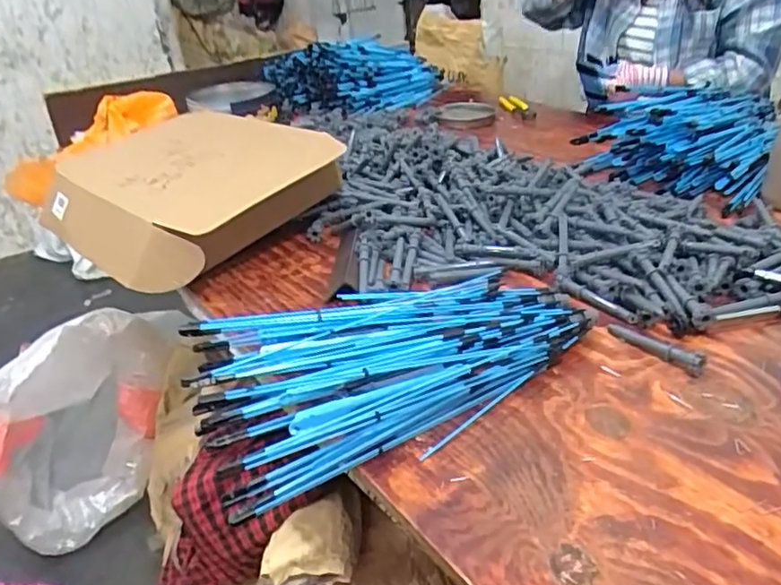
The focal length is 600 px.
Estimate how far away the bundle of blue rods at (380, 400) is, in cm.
53.5
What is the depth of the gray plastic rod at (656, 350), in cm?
55.3
